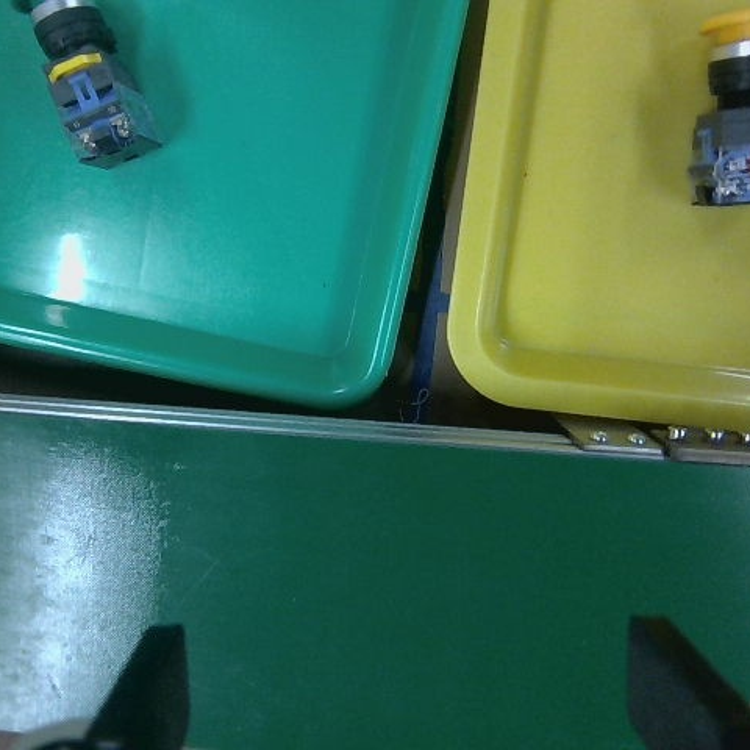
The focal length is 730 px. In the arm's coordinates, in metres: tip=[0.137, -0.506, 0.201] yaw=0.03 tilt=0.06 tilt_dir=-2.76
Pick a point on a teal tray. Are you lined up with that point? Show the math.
Teal tray: at (314, 336)
Going straight down, the gripper lands at: (397, 475)
Error right in the image ≈ -0.037 m
Error up in the image ≈ 0.051 m
Image right, in the arm's axes = (cos(yaw), sin(yaw)) = (cos(0.03), sin(0.03)) = (1.000, 0.030)
Image up, in the arm's axes = (-sin(yaw), cos(yaw)) = (-0.030, 1.000)
Move = error right × image right + error up × image up = -0.037 × (1.000, 0.030) + 0.051 × (-0.030, 1.000) = (-0.039, 0.050) m
Goal = tip + move = (0.137, -0.506) + (-0.039, 0.050) = (0.098, -0.456) m
Length of the move = √((-0.039)² + 0.050²) = 0.063 m
Lined up (within 0.02 m)? 0.063 ≥ 0.02, so no
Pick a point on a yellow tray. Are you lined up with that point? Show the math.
Yellow tray: at (549, 342)
Going straight down, the gripper lands at: (397, 475)
Error right in the image ≈ 0.073 m
Error up in the image ≈ 0.046 m
Image right, in the arm's axes = (cos(yaw), sin(yaw)) = (cos(0.03), sin(0.03)) = (1.000, 0.030)
Image up, in the arm's axes = (-sin(yaw), cos(yaw)) = (-0.030, 1.000)
Move = error right × image right + error up × image up = 0.073 × (1.000, 0.030) + 0.046 × (-0.030, 1.000) = (0.072, 0.048) m
Goal = tip + move = (0.137, -0.506) + (0.072, 0.048) = (0.209, -0.458) m
Length of the move = √(0.072² + 0.048²) = 0.087 m
Lined up (within 0.02 m)? 0.087 ≥ 0.02, so no
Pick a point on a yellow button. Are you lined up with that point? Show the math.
Yellow button: at (749, 135)
Going straight down, the gripper lands at: (397, 475)
Error right in the image ≈ 0.149 m
Error up in the image ≈ 0.134 m
Image right, in the arm's axes = (cos(yaw), sin(yaw)) = (cos(0.03), sin(0.03)) = (1.000, 0.030)
Image up, in the arm's axes = (-sin(yaw), cos(yaw)) = (-0.030, 1.000)
Move = error right × image right + error up × image up = 0.149 × (1.000, 0.030) + 0.134 × (-0.030, 1.000) = (0.145, 0.138) m
Goal = tip + move = (0.137, -0.506) + (0.145, 0.138) = (0.282, -0.368) m
Length of the move = √(0.145² + 0.138²) = 0.200 m
Lined up (within 0.02 m)? 0.200 ≥ 0.02, so no
